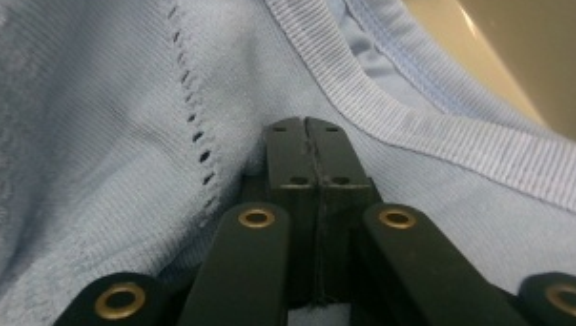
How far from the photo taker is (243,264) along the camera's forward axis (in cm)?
6.4

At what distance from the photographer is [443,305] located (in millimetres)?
57

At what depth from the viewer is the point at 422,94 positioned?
0.388 feet

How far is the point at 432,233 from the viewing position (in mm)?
73

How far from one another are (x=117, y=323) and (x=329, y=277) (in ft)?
0.141

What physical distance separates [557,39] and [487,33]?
0.029 metres

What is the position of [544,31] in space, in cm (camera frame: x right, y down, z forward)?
(7.7, -3.9, 12.7)

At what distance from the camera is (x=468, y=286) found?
2.40 inches

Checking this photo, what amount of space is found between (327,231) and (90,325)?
0.150 feet

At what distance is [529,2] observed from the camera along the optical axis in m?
0.127

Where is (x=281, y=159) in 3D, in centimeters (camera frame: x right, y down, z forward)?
(-0.2, -0.1, 9.1)

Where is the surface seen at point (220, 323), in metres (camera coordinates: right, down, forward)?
(-0.009, 0.021, 0.053)

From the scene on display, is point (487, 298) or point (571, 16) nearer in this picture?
point (487, 298)

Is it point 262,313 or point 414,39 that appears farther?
point 414,39

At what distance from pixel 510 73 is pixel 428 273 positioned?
111 millimetres

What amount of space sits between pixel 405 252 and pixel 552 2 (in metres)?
0.097

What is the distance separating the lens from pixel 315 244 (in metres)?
0.084

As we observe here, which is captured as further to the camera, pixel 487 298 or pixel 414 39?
pixel 414 39

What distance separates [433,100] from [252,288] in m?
0.083

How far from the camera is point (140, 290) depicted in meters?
0.061

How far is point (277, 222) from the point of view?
0.075 meters
